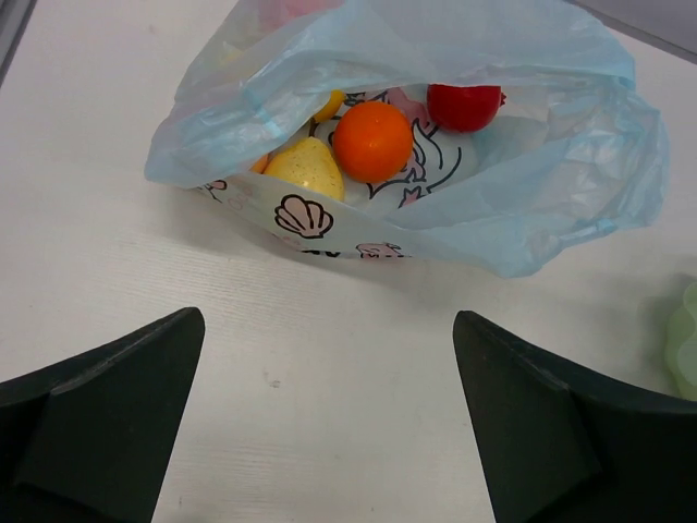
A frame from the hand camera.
### Does the TCP fall short of the orange ball at x=373, y=140 after 50 cm along its heading?
No.

### Approach-axis distance from fingertips to the lemon at x=307, y=169, please.
Around 20.6 cm.

### Is the gripper pointing at the lemon at x=307, y=169 tightly enough, meaning within 4 cm?
No.

### Is the target, the orange ball at x=373, y=140, left or right of where the fingers are?
Right.

### Tell me the gap between the fingertips and the red fruit at x=463, y=105.
Around 33.4 cm.

